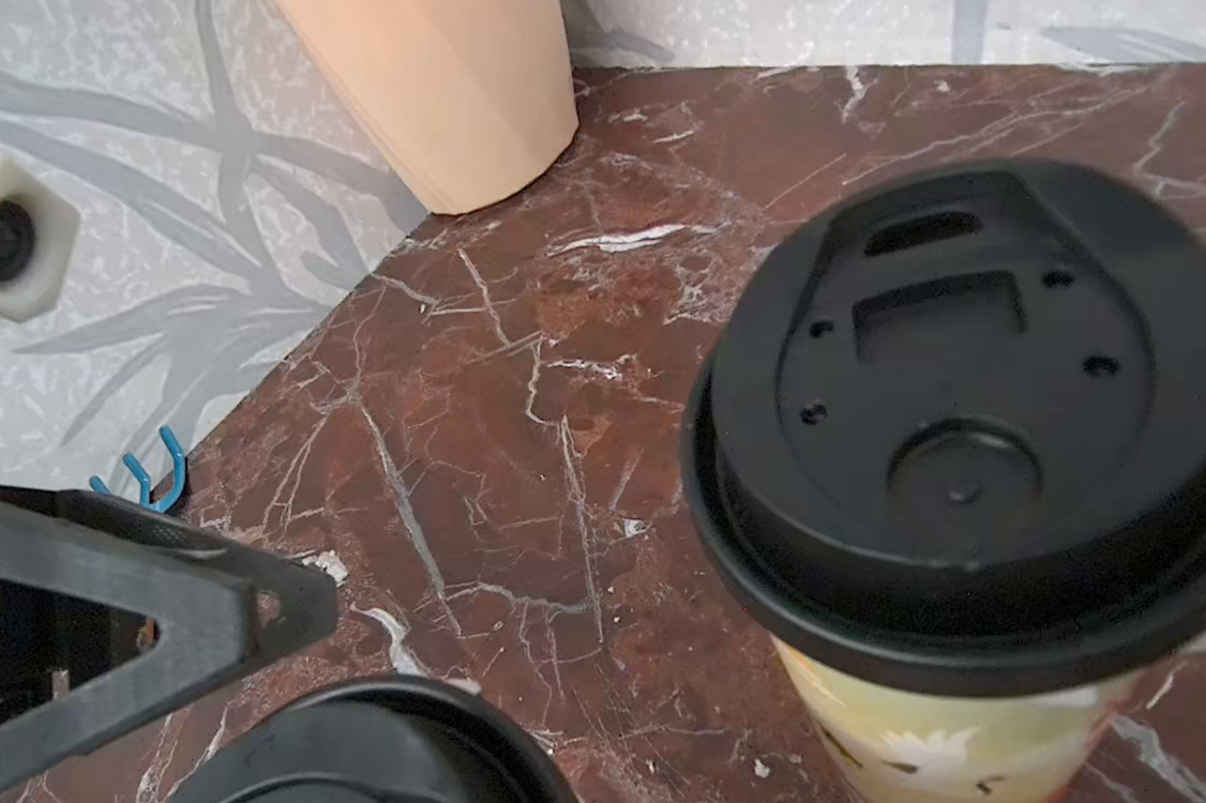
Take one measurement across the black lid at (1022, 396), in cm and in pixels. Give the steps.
Actual size ≈ 7.9 cm
Opposite edges: (872, 678), (1133, 189)
Apparent size = √((1133 - 872)² + (678 - 189)²) = 554 px
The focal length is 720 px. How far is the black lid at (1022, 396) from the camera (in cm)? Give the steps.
Depth = focal length × actual size / apparent size = 720 × 7.9 / 554 = 10.3 cm
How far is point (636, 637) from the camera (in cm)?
31.9
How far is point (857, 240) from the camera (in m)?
0.129
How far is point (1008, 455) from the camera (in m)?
0.102
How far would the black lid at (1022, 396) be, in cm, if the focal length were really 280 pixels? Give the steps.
Depth = focal length × actual size / apparent size = 280 × 7.9 / 554 = 4.0 cm
